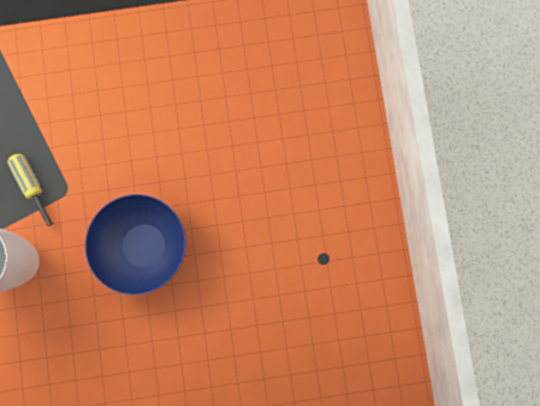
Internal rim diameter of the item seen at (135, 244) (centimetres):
14.7
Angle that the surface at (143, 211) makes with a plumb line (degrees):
51
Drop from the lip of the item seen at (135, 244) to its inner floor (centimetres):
5.5
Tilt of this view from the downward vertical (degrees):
7
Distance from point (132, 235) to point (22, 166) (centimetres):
20.3
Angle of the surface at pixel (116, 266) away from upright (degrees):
52
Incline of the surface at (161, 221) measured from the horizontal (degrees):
35
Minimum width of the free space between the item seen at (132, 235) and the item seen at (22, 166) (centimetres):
7.7
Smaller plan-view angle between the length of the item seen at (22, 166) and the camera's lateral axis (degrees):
61
